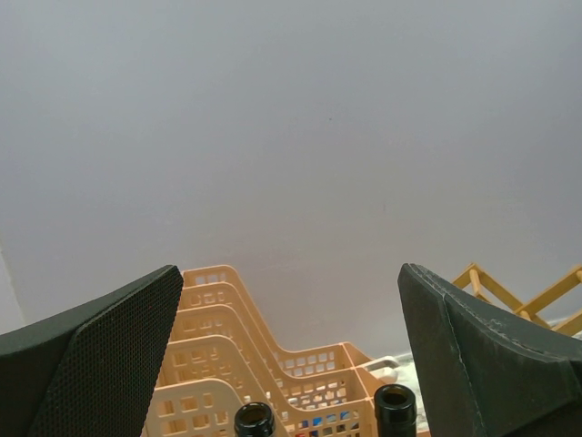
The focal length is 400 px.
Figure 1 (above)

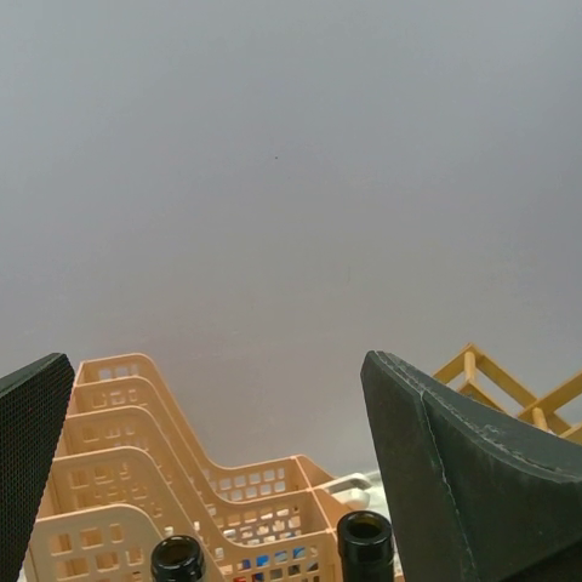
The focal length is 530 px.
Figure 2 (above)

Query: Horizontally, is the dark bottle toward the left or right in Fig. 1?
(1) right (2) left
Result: 1
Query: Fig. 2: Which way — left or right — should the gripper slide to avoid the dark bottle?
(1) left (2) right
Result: 2
